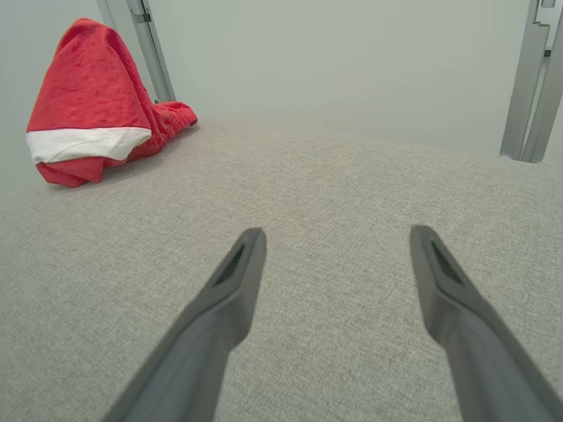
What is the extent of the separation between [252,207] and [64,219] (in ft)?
0.648

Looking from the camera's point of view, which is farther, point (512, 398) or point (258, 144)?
point (258, 144)

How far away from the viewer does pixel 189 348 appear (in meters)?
0.073

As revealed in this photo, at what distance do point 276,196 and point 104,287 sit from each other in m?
0.161

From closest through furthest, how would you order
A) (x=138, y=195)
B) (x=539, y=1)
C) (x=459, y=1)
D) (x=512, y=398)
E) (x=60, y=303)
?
(x=512, y=398) → (x=60, y=303) → (x=138, y=195) → (x=539, y=1) → (x=459, y=1)

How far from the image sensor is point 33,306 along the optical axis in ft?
0.971

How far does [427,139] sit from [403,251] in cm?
54.3

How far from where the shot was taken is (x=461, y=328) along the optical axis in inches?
2.78

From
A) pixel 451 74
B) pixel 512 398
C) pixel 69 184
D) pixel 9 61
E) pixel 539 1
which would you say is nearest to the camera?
pixel 512 398

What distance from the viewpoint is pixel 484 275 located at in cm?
23.0

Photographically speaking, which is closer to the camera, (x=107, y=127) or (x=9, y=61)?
(x=107, y=127)

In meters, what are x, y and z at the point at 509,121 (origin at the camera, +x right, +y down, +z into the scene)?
(0.413, -0.164, 0.613)

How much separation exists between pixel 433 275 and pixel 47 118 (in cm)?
46.7

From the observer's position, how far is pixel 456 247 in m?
0.255

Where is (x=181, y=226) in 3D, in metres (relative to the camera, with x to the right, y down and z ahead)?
(-0.089, 0.014, 0.339)

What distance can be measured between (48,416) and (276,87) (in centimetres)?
82.9

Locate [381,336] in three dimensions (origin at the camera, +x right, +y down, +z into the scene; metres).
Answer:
(0.059, 0.074, 0.208)

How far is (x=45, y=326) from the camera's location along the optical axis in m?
0.277

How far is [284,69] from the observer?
876 millimetres

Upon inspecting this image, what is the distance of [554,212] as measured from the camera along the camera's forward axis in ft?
0.906

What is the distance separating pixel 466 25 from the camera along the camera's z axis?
0.581m

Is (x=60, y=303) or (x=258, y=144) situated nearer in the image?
(x=60, y=303)

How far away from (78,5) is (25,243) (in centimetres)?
88.6
